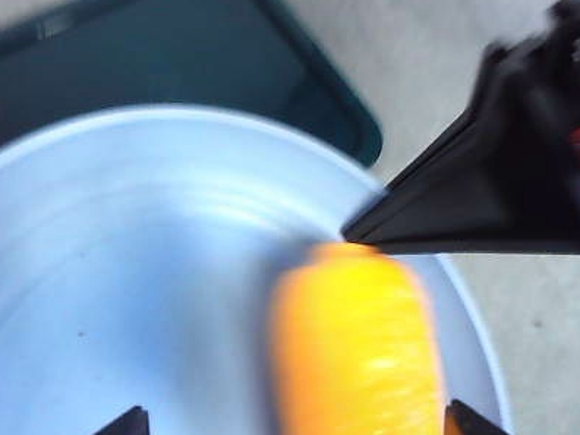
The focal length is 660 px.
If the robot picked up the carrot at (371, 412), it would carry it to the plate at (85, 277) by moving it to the left in the frame.
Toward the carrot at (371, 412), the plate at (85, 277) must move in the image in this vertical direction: down.
